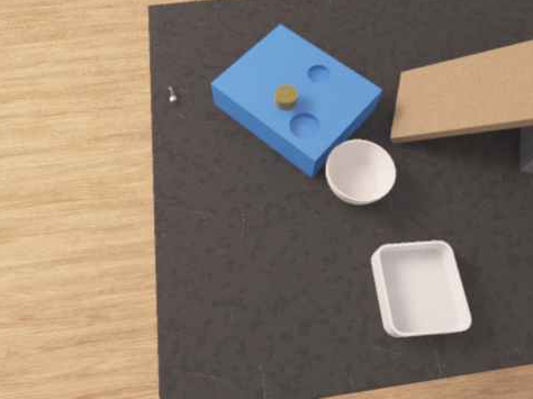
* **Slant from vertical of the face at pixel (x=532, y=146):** 0°
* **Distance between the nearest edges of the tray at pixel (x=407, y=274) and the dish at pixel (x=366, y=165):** 5.1 cm
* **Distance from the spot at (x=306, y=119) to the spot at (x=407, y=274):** 21.6 cm
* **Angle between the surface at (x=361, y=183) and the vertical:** 90°
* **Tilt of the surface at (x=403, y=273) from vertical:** 90°
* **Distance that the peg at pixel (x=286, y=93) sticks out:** 1.6 cm
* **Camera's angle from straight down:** 23°
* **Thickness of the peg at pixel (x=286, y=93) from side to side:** 2.8 cm
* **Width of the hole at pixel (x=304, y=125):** 3.7 cm
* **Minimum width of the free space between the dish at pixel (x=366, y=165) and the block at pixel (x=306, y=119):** 0.5 cm
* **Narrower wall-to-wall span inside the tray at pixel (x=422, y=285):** 7.8 cm
